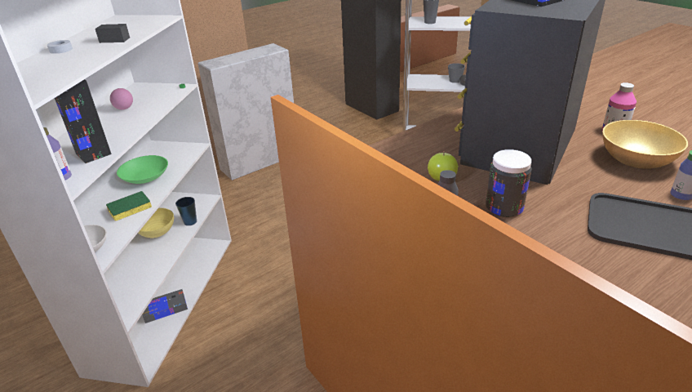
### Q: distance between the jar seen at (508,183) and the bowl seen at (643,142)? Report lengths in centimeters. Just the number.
49.3

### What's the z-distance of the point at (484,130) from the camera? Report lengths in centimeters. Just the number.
115.7

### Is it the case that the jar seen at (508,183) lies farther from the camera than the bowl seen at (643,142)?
No.

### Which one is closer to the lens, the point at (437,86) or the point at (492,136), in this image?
point at (492,136)

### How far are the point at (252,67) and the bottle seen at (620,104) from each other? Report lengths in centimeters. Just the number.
160.6

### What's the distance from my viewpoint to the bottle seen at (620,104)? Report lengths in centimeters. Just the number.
127.1

